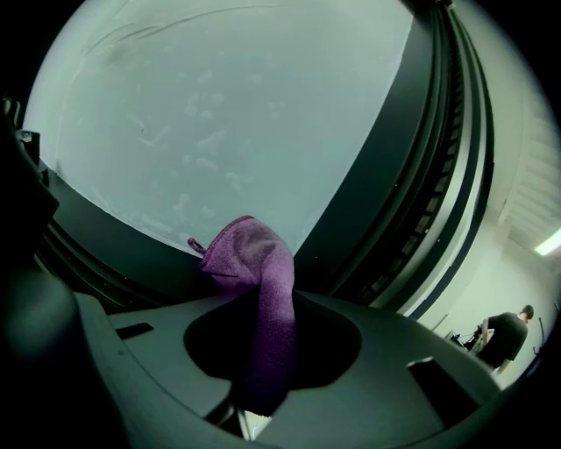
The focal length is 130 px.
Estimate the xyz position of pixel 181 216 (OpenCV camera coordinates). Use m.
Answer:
(-0.093, -0.006, 0.106)

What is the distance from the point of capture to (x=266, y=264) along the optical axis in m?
0.099

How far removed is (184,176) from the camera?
0.093 meters

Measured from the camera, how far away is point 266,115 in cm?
8.5

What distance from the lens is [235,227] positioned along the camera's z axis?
0.118 meters

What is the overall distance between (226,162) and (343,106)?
11.3cm

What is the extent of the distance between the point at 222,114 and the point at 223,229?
0.095m

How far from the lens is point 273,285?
8.8 centimetres

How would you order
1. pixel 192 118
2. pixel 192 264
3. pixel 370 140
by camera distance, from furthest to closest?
pixel 192 264
pixel 370 140
pixel 192 118

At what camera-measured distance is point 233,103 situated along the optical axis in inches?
3.02

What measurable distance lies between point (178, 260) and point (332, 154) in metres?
0.189

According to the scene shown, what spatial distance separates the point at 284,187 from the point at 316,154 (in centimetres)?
4.0

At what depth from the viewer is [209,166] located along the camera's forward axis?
0.307ft

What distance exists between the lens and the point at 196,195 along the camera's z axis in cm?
10.1

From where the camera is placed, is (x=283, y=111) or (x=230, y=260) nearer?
(x=283, y=111)

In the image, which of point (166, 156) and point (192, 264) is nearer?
point (166, 156)

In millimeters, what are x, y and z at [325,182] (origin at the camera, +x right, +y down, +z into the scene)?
(42, -38, 117)

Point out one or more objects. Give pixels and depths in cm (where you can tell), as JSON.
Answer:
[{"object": "bottom rail", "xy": [105, 232]}, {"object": "cloth", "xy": [255, 262], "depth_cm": 10.4}]
